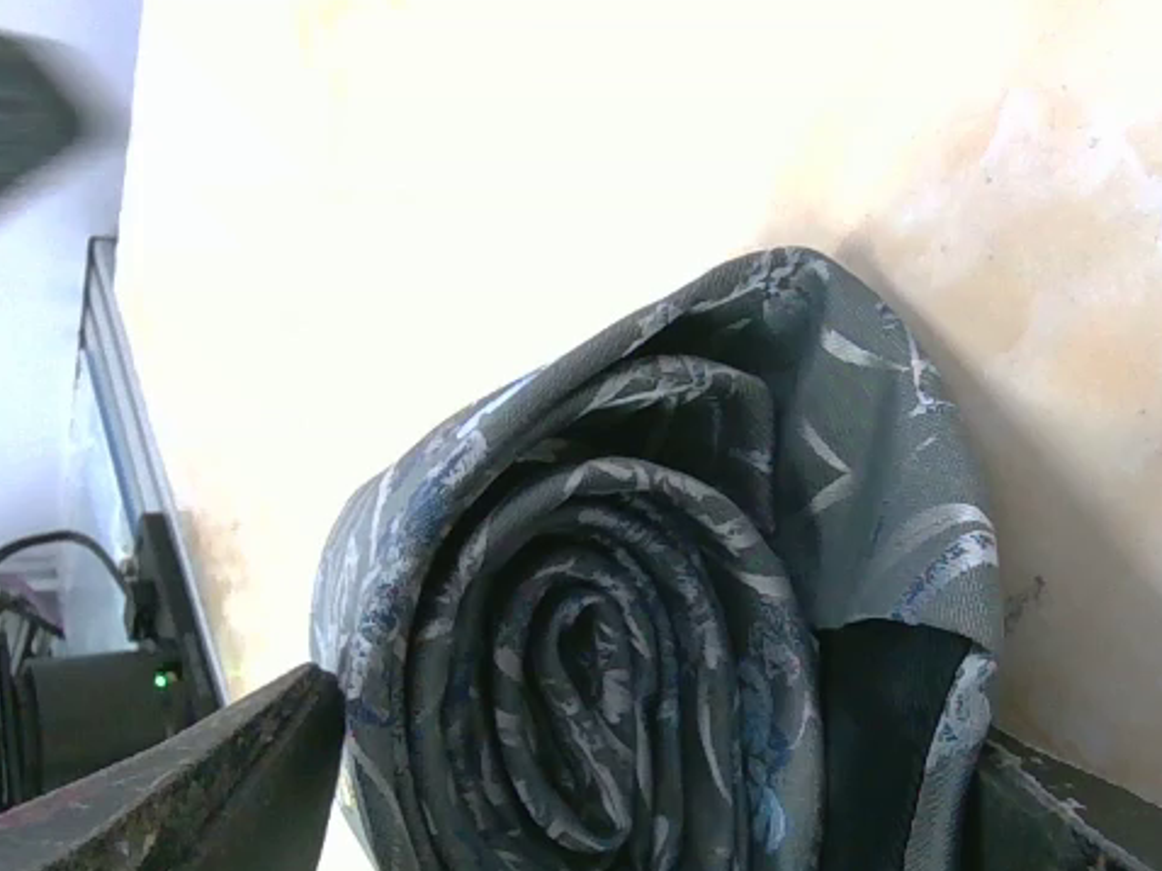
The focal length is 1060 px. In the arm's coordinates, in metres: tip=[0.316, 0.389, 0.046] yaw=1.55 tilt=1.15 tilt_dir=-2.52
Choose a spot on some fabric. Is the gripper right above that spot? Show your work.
Fabric: at (662, 585)
Where the gripper would land: (602, 687)
Gap right in the picture ≈ 0.014 m
Gap up in the picture ≈ 0.015 m
Picture right, in the arm's axes = (cos(yaw), sin(yaw)) = (cos(1.55), sin(1.55)) = (0.021, 1.000)
Picture up, in the arm's axes = (-sin(yaw), cos(yaw)) = (-1.000, 0.021)
Move = gap right * picture right + gap up * picture up = 0.014 * (0.021, 1.000) + 0.015 * (-1.000, 0.021) = (-0.015, 0.014) m
New position = tip + move = (0.316, 0.389) + (-0.015, 0.014) = (0.301, 0.403) m
Length of the move = sqrt((-0.015)^2 + 0.014^2) = 0.021 m
Lined up (within 0.02 m)? 0.021 >= 0.02, so no
